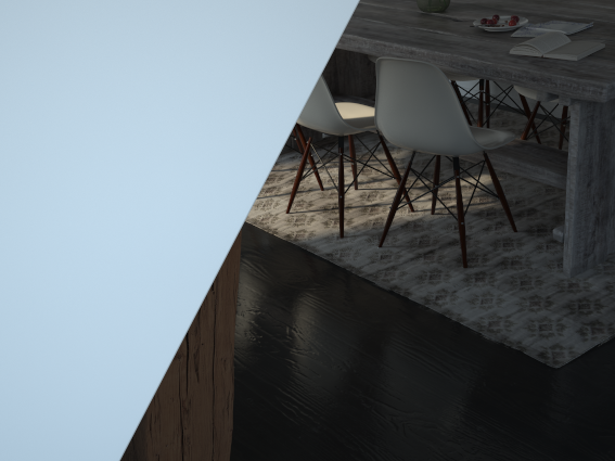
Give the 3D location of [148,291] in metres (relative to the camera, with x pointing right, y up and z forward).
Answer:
(-0.11, -0.04, 0.65)

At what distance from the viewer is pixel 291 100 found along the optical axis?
2.25 feet

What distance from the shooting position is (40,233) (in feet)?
1.95

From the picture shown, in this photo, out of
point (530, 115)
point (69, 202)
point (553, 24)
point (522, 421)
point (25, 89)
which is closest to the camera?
point (25, 89)

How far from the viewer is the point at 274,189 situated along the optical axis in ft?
14.9

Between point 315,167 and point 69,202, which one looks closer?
point 69,202

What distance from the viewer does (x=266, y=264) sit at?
380 cm

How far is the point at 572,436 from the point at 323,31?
7.17 ft

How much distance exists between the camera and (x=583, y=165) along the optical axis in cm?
334

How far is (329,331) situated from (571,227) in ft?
3.06

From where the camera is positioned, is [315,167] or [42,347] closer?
[42,347]

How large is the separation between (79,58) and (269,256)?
329 centimetres

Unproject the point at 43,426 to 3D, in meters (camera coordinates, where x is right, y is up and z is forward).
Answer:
(-0.18, -0.13, 0.63)

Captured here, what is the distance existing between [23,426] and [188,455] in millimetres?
837

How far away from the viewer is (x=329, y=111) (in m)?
3.78

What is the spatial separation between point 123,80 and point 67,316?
0.16 metres

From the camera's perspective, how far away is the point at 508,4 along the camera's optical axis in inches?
163

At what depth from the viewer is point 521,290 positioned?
343cm

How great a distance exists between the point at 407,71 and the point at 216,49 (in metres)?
2.82

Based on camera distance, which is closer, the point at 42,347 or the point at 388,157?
the point at 42,347

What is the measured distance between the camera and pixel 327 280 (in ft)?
11.9

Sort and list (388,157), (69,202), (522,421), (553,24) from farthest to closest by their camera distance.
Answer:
(388,157) → (553,24) → (522,421) → (69,202)

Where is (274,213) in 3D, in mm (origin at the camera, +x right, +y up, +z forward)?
(-145, 76, 4274)
